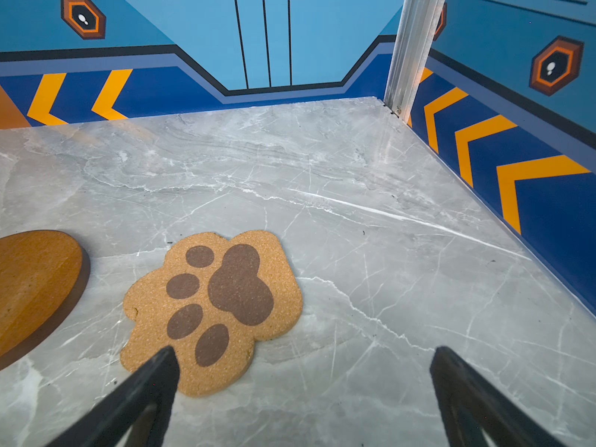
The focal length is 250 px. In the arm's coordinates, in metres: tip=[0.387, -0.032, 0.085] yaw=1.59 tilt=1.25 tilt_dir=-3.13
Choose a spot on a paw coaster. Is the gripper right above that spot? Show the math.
Paw coaster: at (215, 306)
Spot straight below the gripper: (308, 405)
Gap right in the image ≈ -0.068 m
Gap up in the image ≈ 0.054 m
Image right, in the arm's axes = (cos(yaw), sin(yaw)) = (cos(1.59), sin(1.59)) = (-0.019, 1.000)
Image up, in the arm's axes = (-sin(yaw), cos(yaw)) = (-1.000, -0.019)
Move = gap right × image right + gap up × image up = -0.068 × (-0.019, 1.000) + 0.054 × (-1.000, -0.019) = (-0.053, -0.069) m
New position = tip + move = (0.387, -0.032) + (-0.053, -0.069) = (0.334, -0.101) m
Length of the move = √((-0.053)² + (-0.069)²) = 0.087 m
Lined up (within 0.02 m)? 0.087 ≥ 0.02, so no
